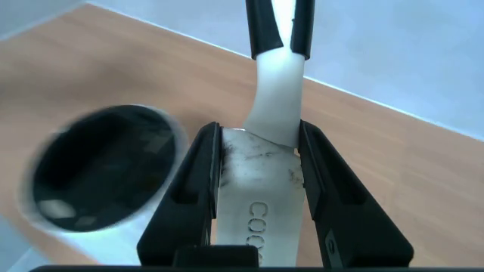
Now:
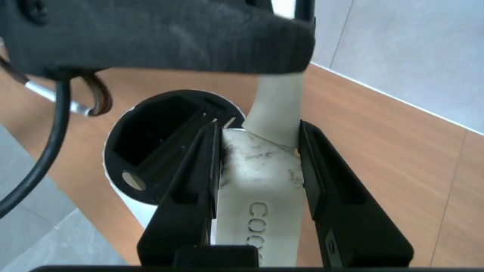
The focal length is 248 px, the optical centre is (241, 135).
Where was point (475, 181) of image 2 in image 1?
[422, 166]
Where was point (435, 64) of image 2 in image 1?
[378, 58]
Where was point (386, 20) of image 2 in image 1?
[329, 18]
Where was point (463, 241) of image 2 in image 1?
[412, 224]
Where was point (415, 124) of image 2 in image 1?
[367, 116]
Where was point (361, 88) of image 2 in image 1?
[316, 84]
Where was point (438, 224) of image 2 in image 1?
[390, 211]
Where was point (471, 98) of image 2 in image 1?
[413, 88]
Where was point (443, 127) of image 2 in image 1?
[393, 117]
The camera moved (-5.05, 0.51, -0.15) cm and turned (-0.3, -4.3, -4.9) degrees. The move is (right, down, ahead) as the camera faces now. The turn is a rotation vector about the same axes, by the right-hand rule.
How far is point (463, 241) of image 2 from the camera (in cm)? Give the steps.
Match in image 1: (412, 224)
Lens distortion: small
With the camera's turn undone = (412, 224) rotated by (0.3, 4.3, 4.9) degrees = (432, 243)
Shift in x = 432 − 463 = -31 px
Pixels from centre = 432 − 241 = 191 px
Depth = (focal length × move right − pixels from centre × move ahead) / shift = (248 × (-5.05) − 191 × (-0.15)) / (-31) = (-1252.4 − (-28.65)) / (-31) = -1223.75 / (-31) = 39.5 cm
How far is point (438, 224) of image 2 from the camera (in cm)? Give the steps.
Match in image 1: (390, 211)
Lens distortion: small
With the camera's turn undone = (390, 211) rotated by (0.3, 4.3, 4.9) degrees = (409, 227)
Shift in x = 409 − 438 = -29 px
Pixels from centre = 409 − 241 = 168 px
Depth = (focal length × move right − pixels from centre × move ahead) / shift = (248 × (-5.05) − 168 × (-0.15)) / (-29) = (-1252.4 − (-25.2)) / (-29) = -1227.2 / (-29) = 42.3 cm
